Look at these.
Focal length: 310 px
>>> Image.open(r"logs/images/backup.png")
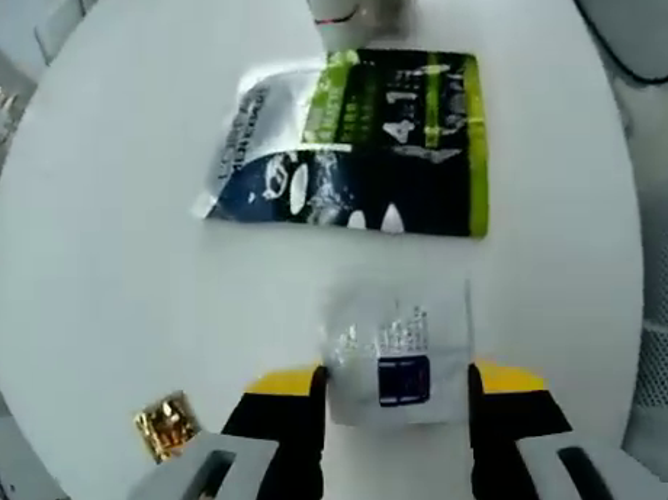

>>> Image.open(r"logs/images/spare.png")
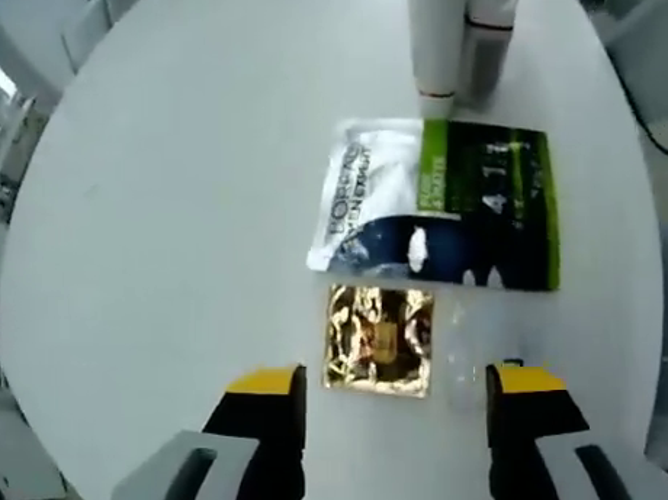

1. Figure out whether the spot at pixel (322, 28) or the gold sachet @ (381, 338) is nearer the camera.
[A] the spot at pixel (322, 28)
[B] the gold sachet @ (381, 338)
[B]
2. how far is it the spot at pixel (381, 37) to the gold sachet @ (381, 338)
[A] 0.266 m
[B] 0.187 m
[A]
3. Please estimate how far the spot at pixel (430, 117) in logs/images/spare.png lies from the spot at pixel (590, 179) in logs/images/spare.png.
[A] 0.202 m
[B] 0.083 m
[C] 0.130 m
[C]
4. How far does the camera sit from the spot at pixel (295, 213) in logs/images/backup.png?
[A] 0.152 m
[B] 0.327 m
[A]
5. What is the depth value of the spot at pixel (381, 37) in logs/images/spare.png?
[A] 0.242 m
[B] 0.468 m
[A]
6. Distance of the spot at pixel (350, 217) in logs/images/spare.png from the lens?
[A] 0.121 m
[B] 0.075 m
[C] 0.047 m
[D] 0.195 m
[D]
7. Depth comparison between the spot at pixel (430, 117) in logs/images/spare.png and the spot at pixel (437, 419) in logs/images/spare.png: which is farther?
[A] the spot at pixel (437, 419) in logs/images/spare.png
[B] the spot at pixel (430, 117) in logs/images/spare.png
[B]
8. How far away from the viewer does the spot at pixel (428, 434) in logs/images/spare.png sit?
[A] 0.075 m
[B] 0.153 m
[B]
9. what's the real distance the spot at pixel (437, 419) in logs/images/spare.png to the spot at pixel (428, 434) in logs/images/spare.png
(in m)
0.011 m
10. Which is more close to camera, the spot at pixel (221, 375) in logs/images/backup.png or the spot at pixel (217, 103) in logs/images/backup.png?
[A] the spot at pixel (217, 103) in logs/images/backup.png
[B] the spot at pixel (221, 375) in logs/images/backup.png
[B]
